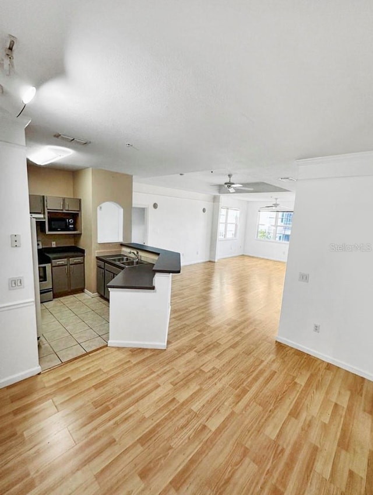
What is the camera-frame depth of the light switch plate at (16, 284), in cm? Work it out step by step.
Opposite edges: (8, 283), (23, 283)
Real size across the line of sight ≈ 15.2 cm
Size in the image = 23 − 8 = 15 px
Focal length ≈ 220 px
Depth = focal length × real size ÷ size in the image = 220 × 15.2 ÷ 15 = 222.9 cm
